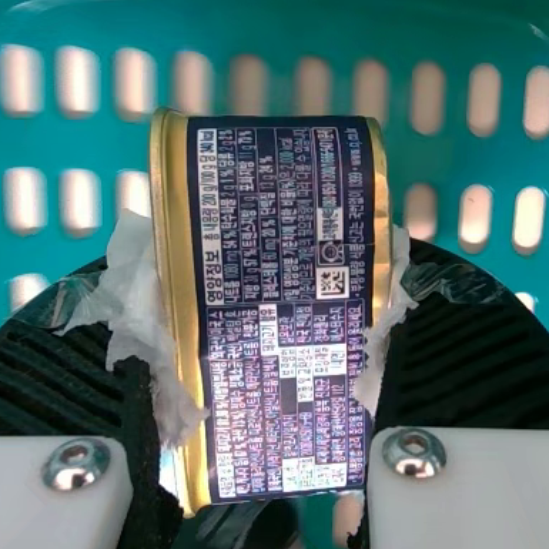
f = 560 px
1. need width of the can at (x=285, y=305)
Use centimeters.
4.4 centimeters
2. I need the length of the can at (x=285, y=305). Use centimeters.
8.0 centimeters
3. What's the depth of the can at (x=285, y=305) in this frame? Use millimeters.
111 millimeters
